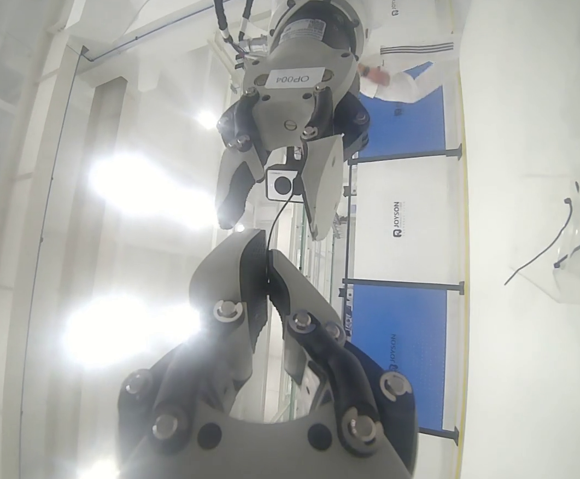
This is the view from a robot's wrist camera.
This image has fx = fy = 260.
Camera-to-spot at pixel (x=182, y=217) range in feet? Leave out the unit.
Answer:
15.7
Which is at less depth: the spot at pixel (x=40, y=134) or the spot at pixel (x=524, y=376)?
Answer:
spot at pixel (x=524, y=376)
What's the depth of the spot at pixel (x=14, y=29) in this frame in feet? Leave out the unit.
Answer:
11.2
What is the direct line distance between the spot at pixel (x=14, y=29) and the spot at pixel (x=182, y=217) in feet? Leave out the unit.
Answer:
12.8
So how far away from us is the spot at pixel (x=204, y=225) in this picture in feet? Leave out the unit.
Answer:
16.4
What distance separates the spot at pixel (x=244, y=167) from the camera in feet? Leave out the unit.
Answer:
0.5
